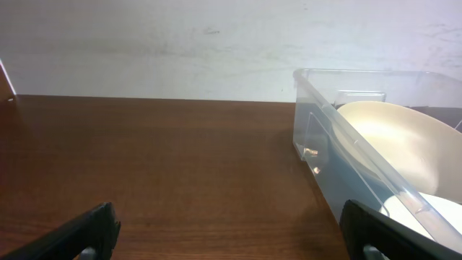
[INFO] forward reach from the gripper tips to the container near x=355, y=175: 13.0 cm
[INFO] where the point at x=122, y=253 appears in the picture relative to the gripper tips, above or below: below
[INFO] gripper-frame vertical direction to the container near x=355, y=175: down
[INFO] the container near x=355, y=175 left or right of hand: right
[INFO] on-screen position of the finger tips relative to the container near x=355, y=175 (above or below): below
